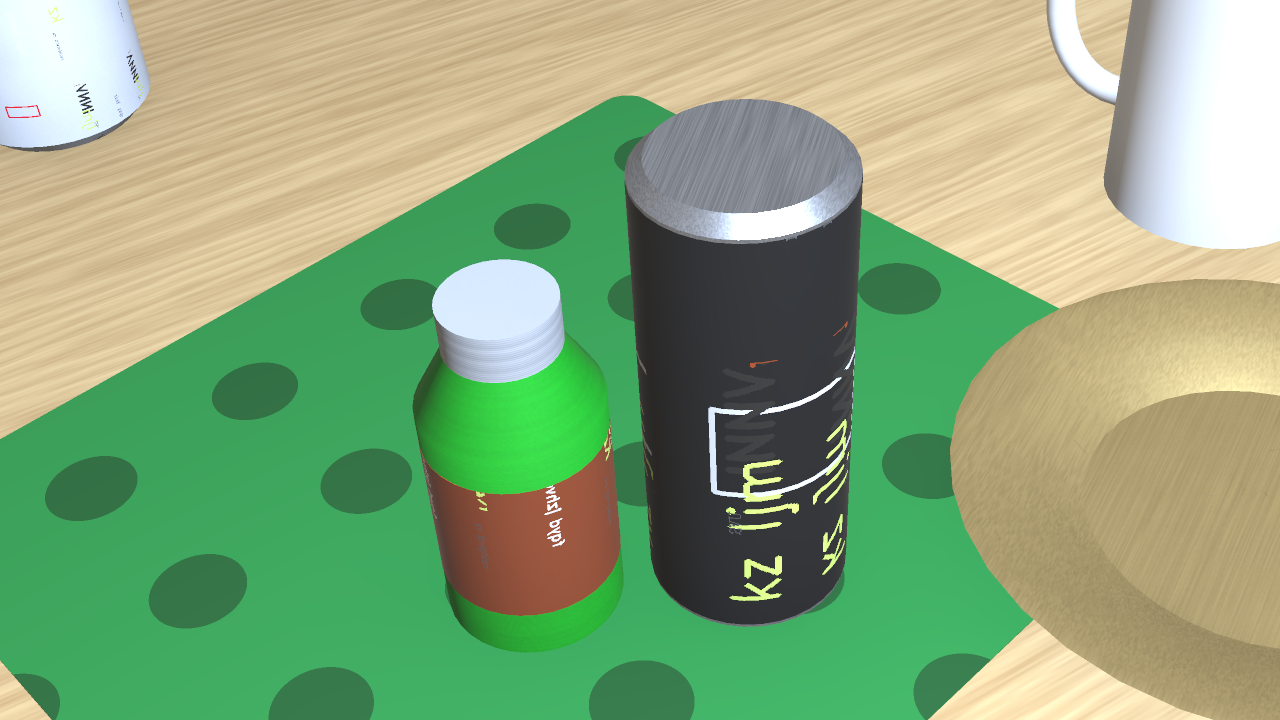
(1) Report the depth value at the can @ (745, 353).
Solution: Around 14.4 inches.
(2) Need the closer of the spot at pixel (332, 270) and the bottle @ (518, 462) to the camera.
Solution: The bottle @ (518, 462).
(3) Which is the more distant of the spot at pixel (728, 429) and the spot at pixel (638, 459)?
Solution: The spot at pixel (638, 459).
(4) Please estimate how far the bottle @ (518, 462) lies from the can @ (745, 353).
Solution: Around 2.4 inches.
